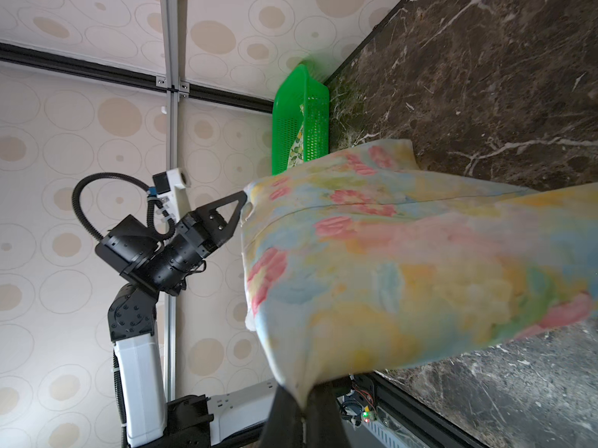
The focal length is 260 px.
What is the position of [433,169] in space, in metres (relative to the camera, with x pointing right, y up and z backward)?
(0.232, 0.088, -0.437)

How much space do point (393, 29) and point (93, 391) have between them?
107.4cm

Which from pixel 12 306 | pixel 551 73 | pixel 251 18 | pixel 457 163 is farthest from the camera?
pixel 12 306

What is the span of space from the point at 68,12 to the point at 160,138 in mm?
300

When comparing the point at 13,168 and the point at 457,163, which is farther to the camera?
the point at 13,168

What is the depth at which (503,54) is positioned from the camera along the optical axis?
1.113 ft

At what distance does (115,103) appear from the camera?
2.431 feet

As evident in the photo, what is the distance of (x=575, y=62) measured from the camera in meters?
0.276

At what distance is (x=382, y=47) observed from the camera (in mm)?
546

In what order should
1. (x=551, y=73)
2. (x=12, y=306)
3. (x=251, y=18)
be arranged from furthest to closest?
(x=12, y=306)
(x=251, y=18)
(x=551, y=73)

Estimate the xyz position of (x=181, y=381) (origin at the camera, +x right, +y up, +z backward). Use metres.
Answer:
(-0.345, -0.432, -0.765)

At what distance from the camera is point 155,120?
2.560ft

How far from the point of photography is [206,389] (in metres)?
0.791

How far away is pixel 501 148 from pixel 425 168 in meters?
0.119

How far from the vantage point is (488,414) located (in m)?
0.358

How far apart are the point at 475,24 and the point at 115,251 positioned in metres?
0.618

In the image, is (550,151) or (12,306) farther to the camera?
(12,306)

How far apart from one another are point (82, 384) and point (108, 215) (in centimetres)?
41.0

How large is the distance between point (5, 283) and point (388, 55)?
99.6cm

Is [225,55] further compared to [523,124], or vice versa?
[225,55]

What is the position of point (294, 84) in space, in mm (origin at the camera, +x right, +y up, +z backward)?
(-13, 401, -787)

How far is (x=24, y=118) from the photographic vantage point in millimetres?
657

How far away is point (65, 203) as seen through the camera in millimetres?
680
